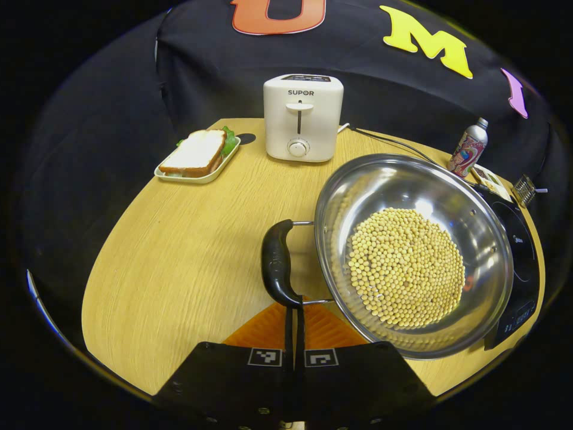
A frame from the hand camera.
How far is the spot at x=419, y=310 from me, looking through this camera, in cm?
It's roughly 15 cm from the lens.
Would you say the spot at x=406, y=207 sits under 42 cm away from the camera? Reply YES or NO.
YES
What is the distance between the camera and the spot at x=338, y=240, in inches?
8 in from the camera.
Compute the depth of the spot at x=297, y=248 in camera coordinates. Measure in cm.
Maybe 21 cm.
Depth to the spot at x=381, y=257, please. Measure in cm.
About 19 cm from the camera.
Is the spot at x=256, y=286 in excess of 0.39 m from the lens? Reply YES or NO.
NO
